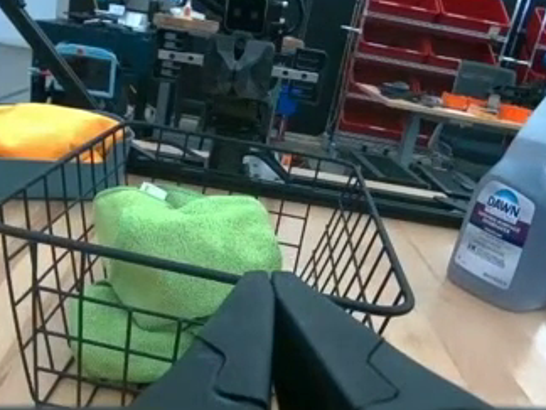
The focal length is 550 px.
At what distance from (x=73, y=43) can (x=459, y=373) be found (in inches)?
96.64

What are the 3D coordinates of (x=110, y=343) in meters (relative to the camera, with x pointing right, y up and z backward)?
(-0.100, -0.085, -0.327)

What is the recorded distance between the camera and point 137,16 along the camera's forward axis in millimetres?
2467

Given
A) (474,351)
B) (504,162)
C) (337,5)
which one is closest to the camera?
(474,351)

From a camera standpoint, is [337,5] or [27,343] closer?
[27,343]

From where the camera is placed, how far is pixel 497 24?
4140 millimetres

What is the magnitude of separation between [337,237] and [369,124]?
11.066ft

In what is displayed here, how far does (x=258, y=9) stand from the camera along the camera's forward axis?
57.1cm

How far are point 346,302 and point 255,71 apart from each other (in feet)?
1.207

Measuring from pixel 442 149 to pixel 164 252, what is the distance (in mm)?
3724

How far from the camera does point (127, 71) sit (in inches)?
98.39

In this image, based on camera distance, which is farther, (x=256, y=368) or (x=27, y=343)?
(x=27, y=343)

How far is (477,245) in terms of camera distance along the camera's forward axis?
1.890 ft

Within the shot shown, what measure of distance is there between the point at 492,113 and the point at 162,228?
298.1 centimetres

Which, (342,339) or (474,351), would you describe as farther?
(474,351)

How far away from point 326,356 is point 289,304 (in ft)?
0.061

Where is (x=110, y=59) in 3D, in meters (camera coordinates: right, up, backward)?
(-0.734, 0.651, -2.383)

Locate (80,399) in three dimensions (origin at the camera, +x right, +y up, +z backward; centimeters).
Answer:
(-11.7, -11.7, -31.9)

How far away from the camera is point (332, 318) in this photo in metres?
0.084

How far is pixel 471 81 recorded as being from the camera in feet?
11.664

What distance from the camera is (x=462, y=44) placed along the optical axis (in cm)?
415.9

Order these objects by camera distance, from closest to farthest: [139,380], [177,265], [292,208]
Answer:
[177,265] → [139,380] → [292,208]

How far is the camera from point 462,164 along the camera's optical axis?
3.819 metres
